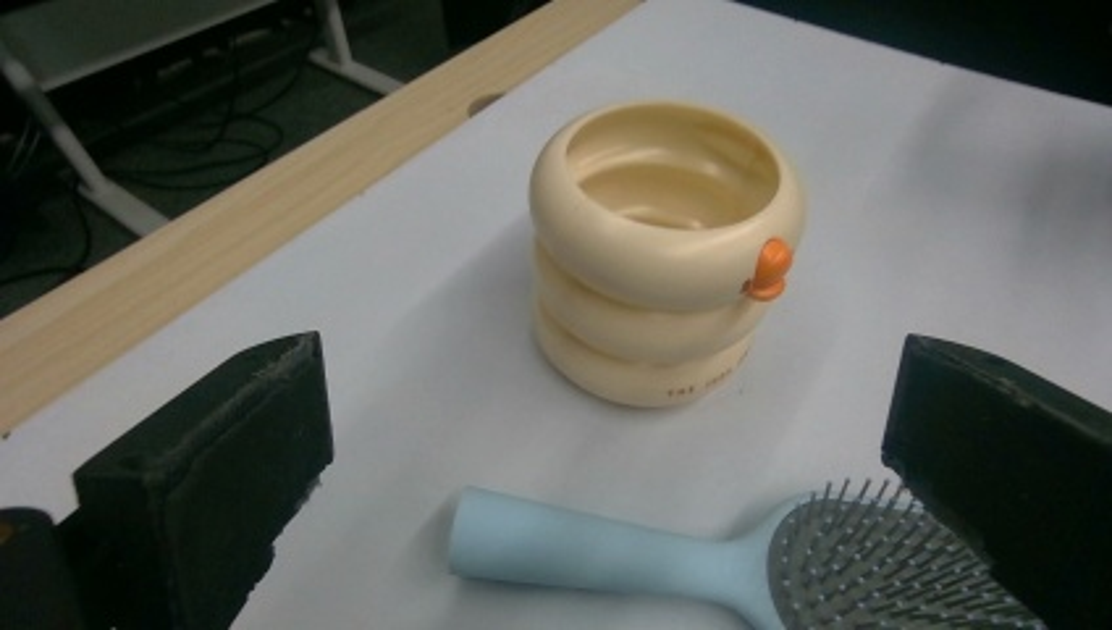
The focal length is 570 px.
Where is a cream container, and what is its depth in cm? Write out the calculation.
Location: (664, 195)
Edges: (667, 103), (667, 402)
Apparent size = 402 − 103 = 299 px
Real size ≈ 12.2 cm
Depth = focal length × real size / apparent size = 570 × 12.2 / 299 = 23.3 cm
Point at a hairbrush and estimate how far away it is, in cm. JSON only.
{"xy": [848, 560], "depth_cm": 19.0}
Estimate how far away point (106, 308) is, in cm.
30.7
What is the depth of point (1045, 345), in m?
0.283
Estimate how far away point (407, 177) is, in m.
0.356
